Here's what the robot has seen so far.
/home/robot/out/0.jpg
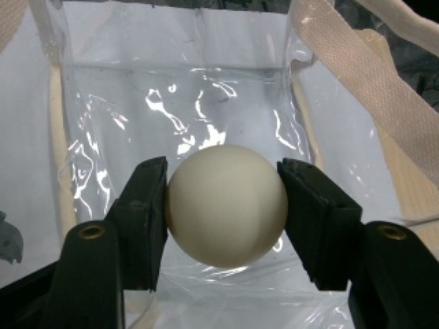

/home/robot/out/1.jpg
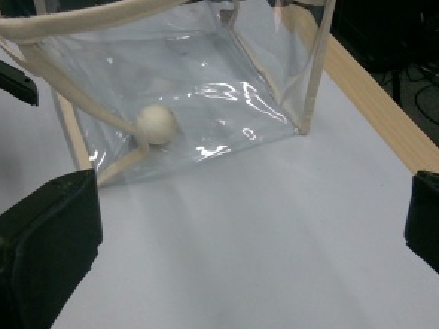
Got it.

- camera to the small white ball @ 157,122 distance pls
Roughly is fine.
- 31 centimetres.
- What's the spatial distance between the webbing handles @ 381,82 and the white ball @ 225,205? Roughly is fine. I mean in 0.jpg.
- 16 centimetres.
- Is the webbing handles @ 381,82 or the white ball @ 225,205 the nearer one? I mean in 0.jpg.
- The white ball.
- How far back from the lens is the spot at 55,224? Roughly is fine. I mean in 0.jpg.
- 22 centimetres.
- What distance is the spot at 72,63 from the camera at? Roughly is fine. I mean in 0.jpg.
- 26 centimetres.
